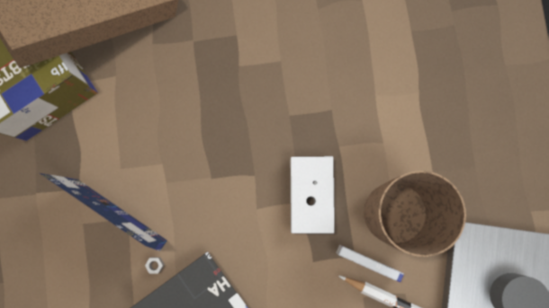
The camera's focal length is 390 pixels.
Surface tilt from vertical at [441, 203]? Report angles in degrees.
approximately 3 deg

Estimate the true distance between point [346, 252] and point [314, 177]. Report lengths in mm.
approximately 67mm

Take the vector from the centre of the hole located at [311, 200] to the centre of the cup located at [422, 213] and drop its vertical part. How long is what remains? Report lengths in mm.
approximately 73mm

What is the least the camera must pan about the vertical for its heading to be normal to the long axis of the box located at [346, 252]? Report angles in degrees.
approximately 24 deg

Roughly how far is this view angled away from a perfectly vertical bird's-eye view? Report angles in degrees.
approximately 8 deg

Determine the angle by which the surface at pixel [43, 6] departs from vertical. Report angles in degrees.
approximately 65 deg

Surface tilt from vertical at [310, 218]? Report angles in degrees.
approximately 90 deg

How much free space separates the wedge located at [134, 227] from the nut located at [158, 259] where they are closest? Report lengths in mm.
approximately 5mm

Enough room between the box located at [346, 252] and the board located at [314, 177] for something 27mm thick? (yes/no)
no

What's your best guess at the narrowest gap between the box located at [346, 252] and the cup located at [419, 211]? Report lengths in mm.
approximately 17mm

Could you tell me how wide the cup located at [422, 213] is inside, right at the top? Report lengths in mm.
approximately 57mm

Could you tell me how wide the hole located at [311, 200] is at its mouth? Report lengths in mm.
approximately 8mm

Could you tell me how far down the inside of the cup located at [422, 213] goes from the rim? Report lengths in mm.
approximately 61mm

